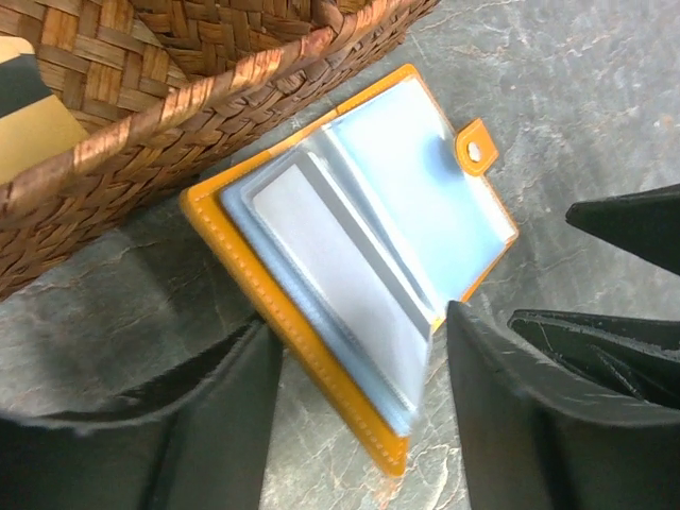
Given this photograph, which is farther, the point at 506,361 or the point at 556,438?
the point at 506,361

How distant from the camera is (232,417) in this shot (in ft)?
0.33

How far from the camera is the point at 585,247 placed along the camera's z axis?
0.28 m

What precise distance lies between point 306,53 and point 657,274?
0.34 metres

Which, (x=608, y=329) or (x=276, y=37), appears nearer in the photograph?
(x=276, y=37)

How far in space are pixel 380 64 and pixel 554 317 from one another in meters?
0.14

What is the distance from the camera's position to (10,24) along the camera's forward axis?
14.0 centimetres

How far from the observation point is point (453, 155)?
0.684ft

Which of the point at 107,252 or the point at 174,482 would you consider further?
the point at 107,252

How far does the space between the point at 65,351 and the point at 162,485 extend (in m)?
0.08

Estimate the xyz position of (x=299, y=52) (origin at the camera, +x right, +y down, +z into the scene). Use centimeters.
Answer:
(-0.9, -4.4, 10.0)

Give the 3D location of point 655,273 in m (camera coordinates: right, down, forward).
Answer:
(0.234, 0.014, 0.323)

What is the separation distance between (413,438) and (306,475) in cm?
5.1

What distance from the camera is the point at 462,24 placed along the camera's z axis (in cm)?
25.0

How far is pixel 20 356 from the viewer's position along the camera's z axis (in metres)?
0.13

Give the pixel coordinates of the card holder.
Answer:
(359, 244)

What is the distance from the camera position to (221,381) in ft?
0.31

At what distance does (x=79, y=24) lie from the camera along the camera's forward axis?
0.15m
